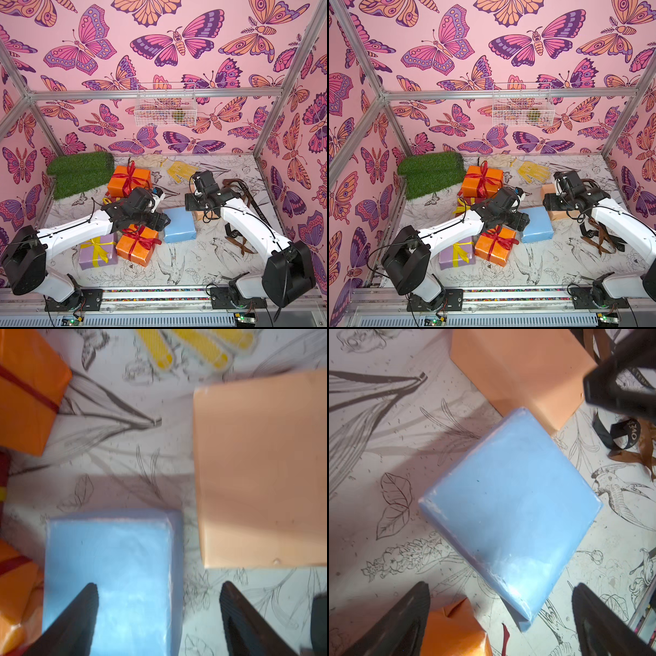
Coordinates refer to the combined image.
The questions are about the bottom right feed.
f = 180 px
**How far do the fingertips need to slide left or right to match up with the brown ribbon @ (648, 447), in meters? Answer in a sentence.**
The off-center distance of the brown ribbon @ (648, 447) from the gripper centerline is 0.264 m to the right.

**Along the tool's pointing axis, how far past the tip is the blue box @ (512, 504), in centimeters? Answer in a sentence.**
The remaining forward travel before the fingers are even with the blue box @ (512, 504) is 7.3 cm.

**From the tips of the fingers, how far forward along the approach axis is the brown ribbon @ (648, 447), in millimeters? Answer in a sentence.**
The forward offset of the brown ribbon @ (648, 447) from the gripper's fingertips along the gripper's pointing direction is 262 mm.

